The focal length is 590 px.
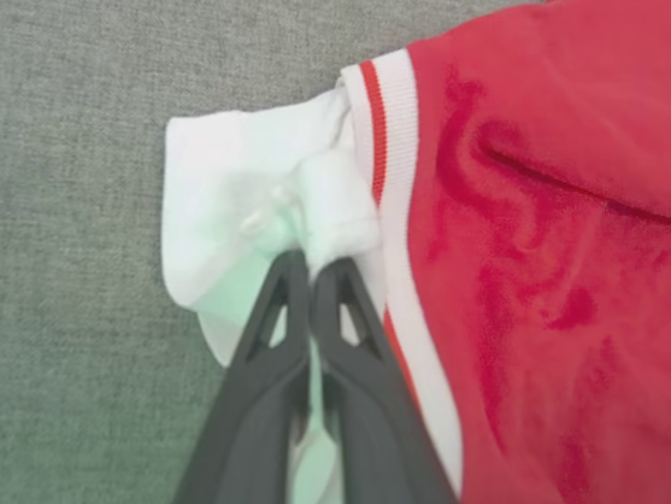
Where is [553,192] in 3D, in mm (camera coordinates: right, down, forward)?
(63, -17, 171)

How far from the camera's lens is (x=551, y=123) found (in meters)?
0.165

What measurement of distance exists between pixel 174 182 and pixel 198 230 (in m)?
0.014

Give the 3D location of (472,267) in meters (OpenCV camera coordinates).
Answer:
(0.036, 0.004, 0.158)

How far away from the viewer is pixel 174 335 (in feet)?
0.441

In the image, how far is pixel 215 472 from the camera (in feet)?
0.209

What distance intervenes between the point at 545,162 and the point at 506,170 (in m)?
0.011

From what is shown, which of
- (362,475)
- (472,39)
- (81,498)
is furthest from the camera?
(472,39)

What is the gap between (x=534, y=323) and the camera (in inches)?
6.35

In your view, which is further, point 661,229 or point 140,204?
point 661,229

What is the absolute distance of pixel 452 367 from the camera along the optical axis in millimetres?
149

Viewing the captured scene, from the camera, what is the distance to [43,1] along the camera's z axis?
0.140 metres

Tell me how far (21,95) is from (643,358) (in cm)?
17.5

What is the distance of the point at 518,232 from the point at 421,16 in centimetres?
7.0

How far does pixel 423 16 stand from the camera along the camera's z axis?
17.4 centimetres

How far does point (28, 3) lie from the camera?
0.139m

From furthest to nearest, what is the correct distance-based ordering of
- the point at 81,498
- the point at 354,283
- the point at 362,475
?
1. the point at 81,498
2. the point at 354,283
3. the point at 362,475

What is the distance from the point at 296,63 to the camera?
15.7cm

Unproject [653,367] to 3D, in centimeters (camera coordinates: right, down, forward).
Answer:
(8.8, 3.1, 17.0)

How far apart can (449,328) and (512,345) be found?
0.019m

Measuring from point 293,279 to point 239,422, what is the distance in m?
0.027

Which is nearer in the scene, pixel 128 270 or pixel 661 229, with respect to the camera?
pixel 128 270
